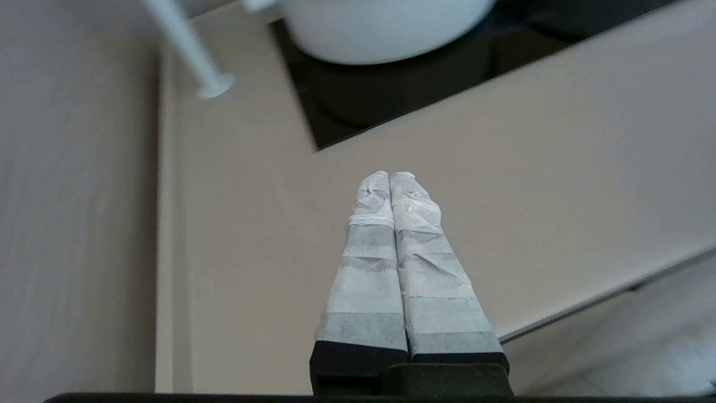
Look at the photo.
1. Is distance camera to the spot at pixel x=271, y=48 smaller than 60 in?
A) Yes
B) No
A
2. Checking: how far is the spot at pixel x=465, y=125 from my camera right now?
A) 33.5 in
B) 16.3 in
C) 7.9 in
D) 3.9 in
B
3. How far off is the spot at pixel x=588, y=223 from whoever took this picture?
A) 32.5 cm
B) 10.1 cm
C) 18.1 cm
A
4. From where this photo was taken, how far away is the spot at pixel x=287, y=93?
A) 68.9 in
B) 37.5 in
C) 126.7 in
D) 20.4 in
D
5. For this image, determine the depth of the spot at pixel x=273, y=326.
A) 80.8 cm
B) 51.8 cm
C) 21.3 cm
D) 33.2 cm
D
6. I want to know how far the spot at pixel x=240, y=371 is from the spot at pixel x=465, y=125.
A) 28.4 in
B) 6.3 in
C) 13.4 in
C
